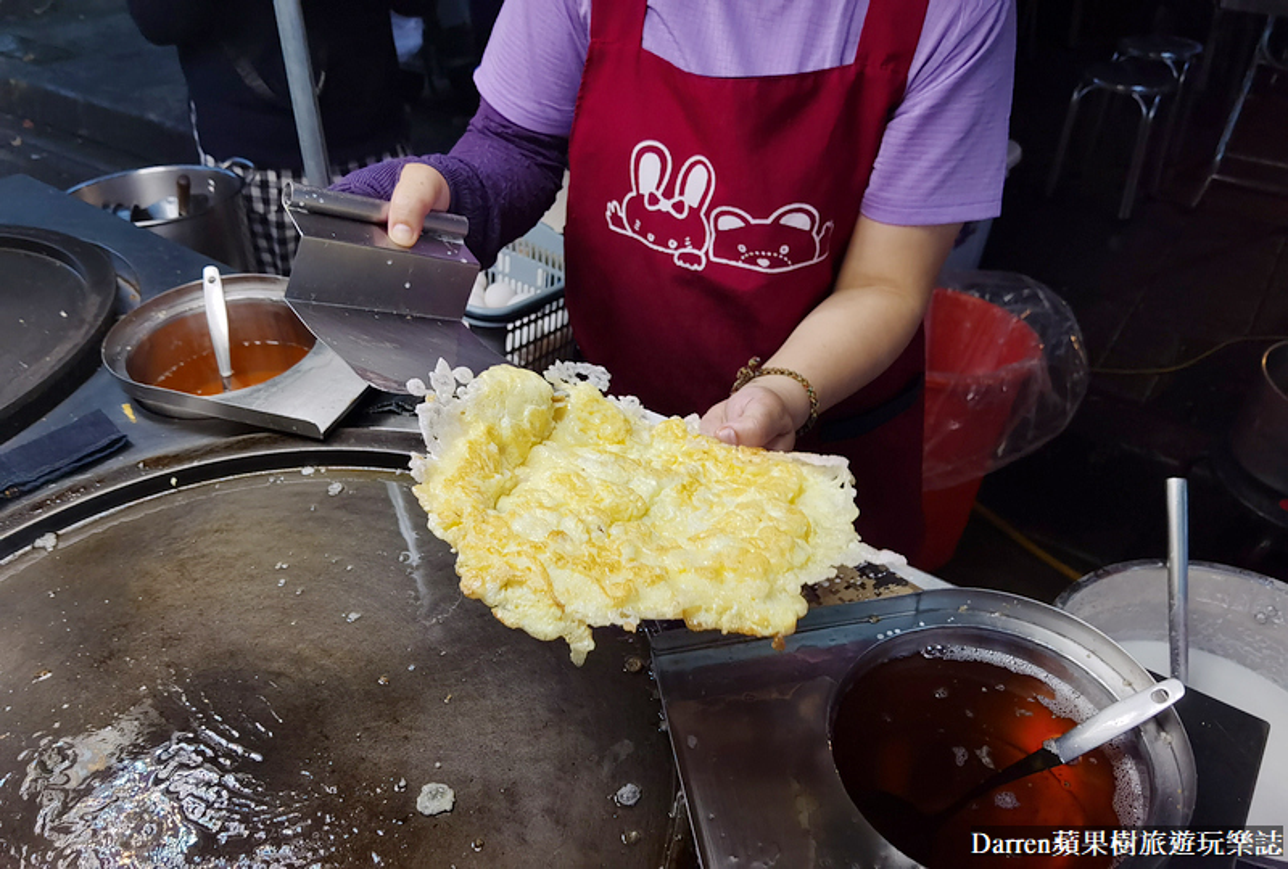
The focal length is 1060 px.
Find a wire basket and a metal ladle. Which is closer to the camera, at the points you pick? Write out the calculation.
Wire basket: pixel (530, 303), depth ≈ 85.1 cm
Metal ladle: pixel (1179, 576), depth ≈ 53.7 cm
Comparison: 53.7 < 85.1
Closer: metal ladle
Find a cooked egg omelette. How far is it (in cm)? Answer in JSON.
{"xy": [622, 512], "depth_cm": 53.3}
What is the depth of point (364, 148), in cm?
113.9
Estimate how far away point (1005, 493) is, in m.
1.20
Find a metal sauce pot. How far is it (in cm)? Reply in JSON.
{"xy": [182, 206], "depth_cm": 102.1}
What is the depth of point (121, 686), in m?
0.54
